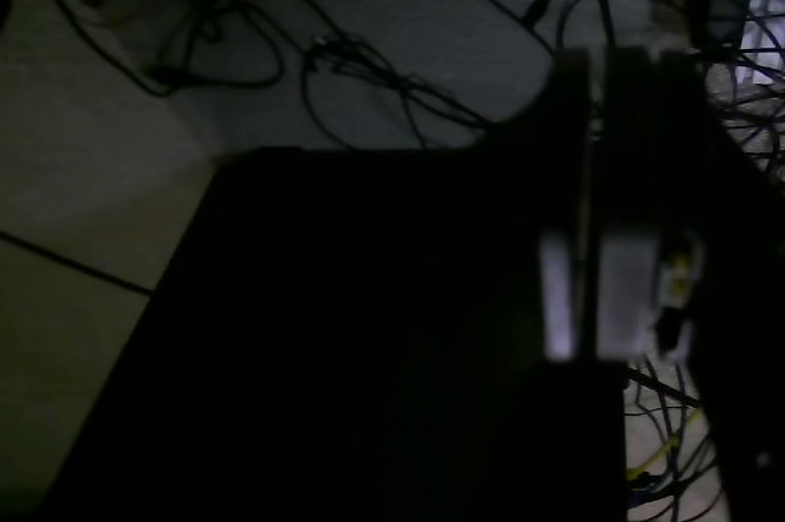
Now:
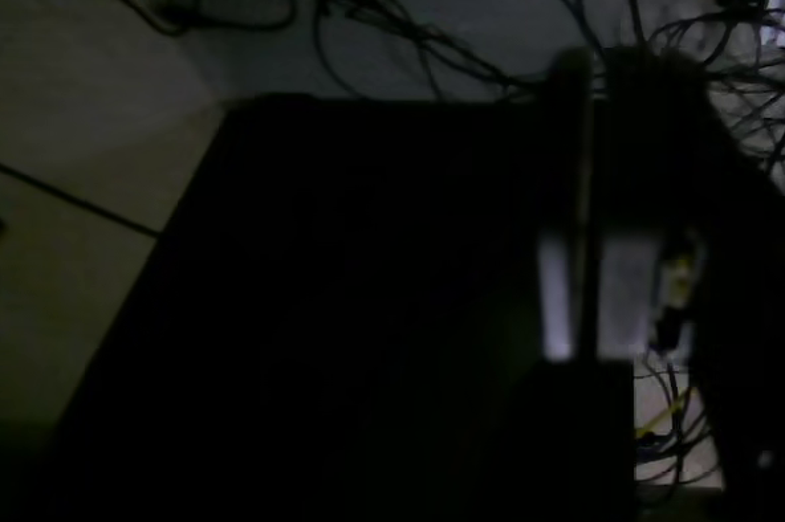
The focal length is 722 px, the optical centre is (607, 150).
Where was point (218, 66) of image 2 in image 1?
[207, 124]
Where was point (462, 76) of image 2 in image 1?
[446, 122]
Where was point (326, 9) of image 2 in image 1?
[313, 65]
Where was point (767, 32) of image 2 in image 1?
[742, 71]
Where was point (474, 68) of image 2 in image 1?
[458, 115]
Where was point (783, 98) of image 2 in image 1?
[763, 133]
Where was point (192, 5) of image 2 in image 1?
[182, 66]
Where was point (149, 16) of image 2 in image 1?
[139, 78]
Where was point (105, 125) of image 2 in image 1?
[97, 185]
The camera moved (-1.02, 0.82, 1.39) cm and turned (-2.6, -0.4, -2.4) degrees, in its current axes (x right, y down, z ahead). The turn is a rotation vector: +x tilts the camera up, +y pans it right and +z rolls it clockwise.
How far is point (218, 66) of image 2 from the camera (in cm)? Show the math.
Same point in image 1: (207, 124)
Lens distortion: small
Corrected for the turn = (207, 124) rotated by (2.6, 0.4, 2.4) degrees = (214, 75)
Disparity in y = 75 - 66 = 9 px, too small to triangulate
Estimated depth ≈ 83.4 cm
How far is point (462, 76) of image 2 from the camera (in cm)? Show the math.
Same point in image 1: (446, 122)
Lens distortion: small
Corrected for the turn = (446, 122) rotated by (2.6, 0.4, 2.4) degrees = (453, 83)
Disparity in x = 453 - 462 = -9 px, too small to triangulate
Estimated depth ≈ 81.5 cm
